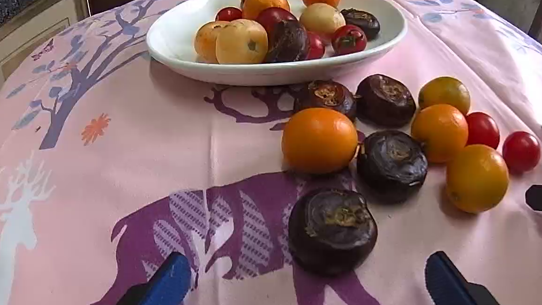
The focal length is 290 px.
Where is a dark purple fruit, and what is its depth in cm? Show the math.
Position in the image: (330, 224)
Opposite edges: (288, 232), (377, 232)
Size in pixels = 377 − 288 = 89 px
Physical size ≈ 3.9 cm
Depth = focal length × physical size / size in pixels = 290 × 3.9 / 89 = 12.7 cm
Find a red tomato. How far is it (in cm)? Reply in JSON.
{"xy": [521, 150], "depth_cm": 15.3}
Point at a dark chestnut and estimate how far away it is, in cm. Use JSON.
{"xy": [385, 99], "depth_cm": 17.6}
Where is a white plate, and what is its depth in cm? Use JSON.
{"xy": [171, 34], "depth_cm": 24.6}
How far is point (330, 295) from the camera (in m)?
0.12
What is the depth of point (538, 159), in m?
0.15
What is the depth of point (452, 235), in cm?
13.8
